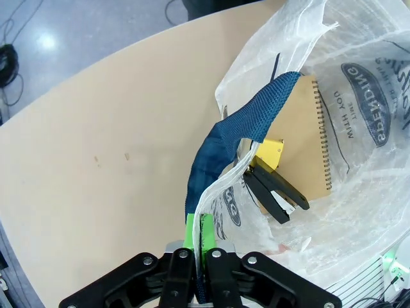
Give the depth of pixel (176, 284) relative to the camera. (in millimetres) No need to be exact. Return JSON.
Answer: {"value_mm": 81}
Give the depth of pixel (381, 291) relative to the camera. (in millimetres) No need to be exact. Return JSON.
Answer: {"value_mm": 405}
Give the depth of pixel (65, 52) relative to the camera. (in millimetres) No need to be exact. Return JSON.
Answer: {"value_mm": 1163}
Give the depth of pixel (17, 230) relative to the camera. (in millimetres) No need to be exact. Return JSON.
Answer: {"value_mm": 380}
